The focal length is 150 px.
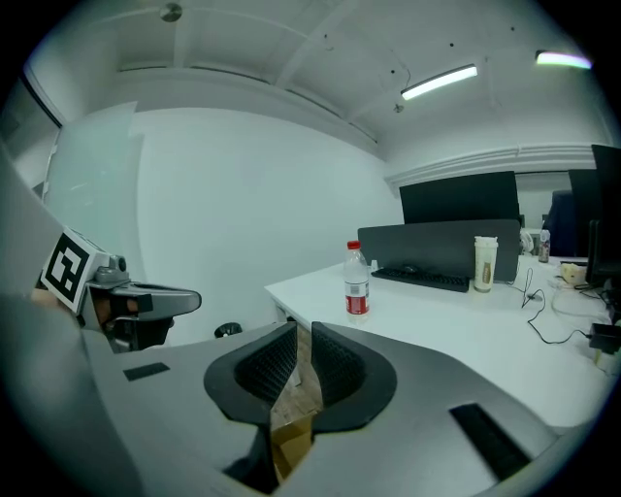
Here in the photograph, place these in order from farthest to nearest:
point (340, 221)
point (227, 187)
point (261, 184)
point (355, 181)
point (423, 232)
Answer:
point (355, 181) > point (340, 221) > point (261, 184) > point (227, 187) > point (423, 232)

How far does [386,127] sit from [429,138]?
1068 millimetres

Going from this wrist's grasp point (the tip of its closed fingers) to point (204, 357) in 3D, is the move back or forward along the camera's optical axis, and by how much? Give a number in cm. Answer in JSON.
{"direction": "back", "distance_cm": 6.2}

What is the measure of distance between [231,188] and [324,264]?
134.7 cm

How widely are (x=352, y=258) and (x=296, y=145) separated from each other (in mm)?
1845

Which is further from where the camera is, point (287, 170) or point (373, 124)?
point (373, 124)

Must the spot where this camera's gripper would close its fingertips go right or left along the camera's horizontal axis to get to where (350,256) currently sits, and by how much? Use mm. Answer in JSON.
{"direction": "right", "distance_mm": 109}

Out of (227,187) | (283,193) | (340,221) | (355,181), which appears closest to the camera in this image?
(227,187)

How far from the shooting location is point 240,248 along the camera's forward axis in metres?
1.281

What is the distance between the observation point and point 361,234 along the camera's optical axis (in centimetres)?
89.2

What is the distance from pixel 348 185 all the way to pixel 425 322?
2.196 m

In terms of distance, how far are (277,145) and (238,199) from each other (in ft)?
2.707

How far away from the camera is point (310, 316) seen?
44.7cm

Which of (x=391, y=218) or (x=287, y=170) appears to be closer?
(x=287, y=170)

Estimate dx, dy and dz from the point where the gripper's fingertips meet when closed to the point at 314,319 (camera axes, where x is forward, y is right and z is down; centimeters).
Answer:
(32.2, 2.4, 16.8)

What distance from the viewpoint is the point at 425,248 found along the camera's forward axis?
0.578 metres

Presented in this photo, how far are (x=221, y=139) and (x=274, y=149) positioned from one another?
1.869 ft

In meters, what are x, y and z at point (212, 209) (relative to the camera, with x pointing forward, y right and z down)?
(1.128, -0.851, -0.345)

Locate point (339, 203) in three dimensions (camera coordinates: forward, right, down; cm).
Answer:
(200.3, 41.9, -63.8)

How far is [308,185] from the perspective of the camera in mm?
1703

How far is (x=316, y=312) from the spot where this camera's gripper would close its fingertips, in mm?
402

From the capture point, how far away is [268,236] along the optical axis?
4.696 feet

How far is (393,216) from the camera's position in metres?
3.019

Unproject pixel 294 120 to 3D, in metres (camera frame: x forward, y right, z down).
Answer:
(1.643, -0.205, -1.757)

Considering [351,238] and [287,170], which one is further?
[351,238]

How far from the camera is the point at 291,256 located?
1585 mm

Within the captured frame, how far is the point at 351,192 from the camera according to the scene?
2.172 metres
